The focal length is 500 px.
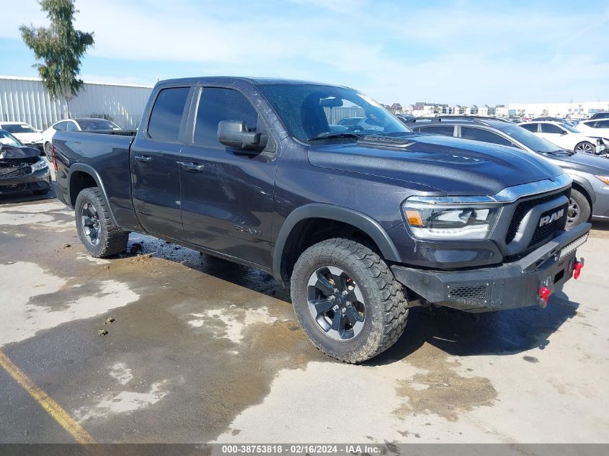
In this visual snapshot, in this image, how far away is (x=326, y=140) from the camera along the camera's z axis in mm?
3891

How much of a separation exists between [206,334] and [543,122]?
1700cm

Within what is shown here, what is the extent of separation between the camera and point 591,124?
2164cm

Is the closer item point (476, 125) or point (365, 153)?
point (365, 153)

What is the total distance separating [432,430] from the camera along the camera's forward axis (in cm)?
282

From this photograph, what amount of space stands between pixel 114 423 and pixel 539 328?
11.0 feet

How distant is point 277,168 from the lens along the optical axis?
3697mm

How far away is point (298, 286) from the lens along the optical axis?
3.69 metres

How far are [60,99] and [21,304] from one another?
981 inches

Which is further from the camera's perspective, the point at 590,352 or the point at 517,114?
the point at 517,114

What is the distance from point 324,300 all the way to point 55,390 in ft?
6.10

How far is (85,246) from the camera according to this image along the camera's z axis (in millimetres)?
6215

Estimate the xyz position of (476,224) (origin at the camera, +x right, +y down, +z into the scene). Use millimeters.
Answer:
(1029, -22, 3000)

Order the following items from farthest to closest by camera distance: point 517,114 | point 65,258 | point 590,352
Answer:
1. point 517,114
2. point 65,258
3. point 590,352

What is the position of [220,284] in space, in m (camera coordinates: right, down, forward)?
(-0.87, 0.59, 5.21)

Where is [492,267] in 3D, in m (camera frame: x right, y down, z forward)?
(1.16, 0.24, 3.08)

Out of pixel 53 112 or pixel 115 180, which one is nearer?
pixel 115 180

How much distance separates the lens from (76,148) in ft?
19.1

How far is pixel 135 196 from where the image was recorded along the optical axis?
16.5ft

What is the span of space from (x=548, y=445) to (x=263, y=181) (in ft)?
8.12

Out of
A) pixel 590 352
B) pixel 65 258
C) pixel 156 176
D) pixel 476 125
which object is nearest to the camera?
pixel 590 352

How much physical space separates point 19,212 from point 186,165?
20.9ft

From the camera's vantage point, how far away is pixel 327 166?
3441 millimetres
